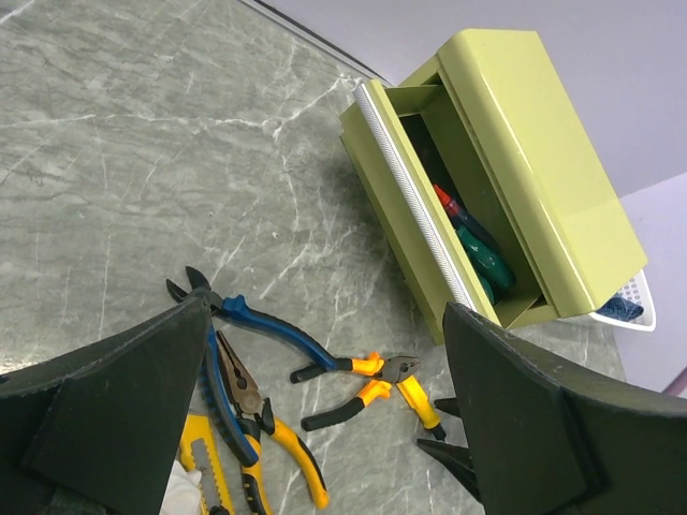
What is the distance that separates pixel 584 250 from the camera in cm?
37.1

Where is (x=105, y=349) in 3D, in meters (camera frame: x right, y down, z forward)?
(-0.054, 0.020, 0.096)

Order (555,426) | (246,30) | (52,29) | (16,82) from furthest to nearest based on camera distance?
1. (246,30)
2. (52,29)
3. (16,82)
4. (555,426)

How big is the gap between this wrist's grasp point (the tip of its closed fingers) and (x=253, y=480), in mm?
215

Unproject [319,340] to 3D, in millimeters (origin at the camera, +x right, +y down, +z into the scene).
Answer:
(-21, 75, 392)

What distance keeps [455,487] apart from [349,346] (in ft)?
0.64

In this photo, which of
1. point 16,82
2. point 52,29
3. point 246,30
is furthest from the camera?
point 246,30

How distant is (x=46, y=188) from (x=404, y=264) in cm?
32.6

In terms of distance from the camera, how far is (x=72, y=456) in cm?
7.5

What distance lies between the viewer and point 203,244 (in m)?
0.35

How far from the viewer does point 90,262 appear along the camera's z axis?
29.3 centimetres

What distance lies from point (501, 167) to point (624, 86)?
0.41m

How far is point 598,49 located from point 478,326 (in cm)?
62.1

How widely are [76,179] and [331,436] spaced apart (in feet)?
0.95

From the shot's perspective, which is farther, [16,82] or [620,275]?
[620,275]

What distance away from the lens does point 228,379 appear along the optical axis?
1.044ft

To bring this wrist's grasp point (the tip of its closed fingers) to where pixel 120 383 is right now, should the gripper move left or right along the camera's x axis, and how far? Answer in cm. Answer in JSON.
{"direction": "left", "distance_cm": 4.2}

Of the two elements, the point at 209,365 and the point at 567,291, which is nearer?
the point at 209,365

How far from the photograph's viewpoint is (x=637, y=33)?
53.8 centimetres

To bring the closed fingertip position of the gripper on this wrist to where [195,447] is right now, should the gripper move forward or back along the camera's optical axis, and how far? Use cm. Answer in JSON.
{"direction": "forward", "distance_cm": 14.0}

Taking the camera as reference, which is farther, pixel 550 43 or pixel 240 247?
pixel 550 43

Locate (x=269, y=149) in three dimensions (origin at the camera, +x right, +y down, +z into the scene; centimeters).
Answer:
(-7.4, -11.3, 43.0)

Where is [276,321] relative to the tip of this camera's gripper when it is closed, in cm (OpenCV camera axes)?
(-4.8, 3.2, 19.6)

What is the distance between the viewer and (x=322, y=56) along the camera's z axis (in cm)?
53.5

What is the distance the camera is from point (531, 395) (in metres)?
0.08

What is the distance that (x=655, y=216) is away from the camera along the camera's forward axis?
854mm

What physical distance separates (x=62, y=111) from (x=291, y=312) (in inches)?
9.47
